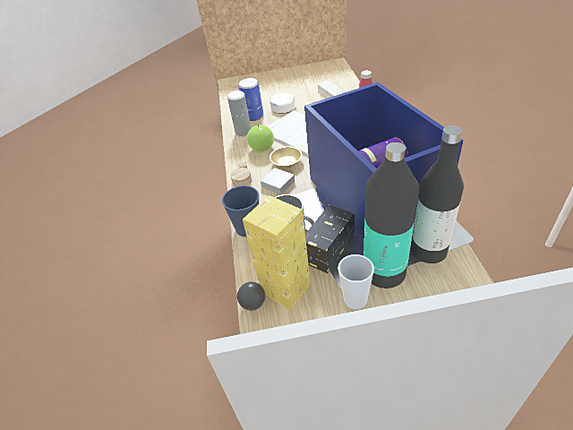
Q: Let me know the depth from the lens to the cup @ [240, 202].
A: It's roughly 0.986 metres from the lens.
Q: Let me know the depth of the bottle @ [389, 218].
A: It's roughly 0.696 metres from the lens.
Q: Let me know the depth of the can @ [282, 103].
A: It's roughly 1.358 metres from the lens.
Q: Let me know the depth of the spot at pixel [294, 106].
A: It's roughly 1.382 metres from the lens.
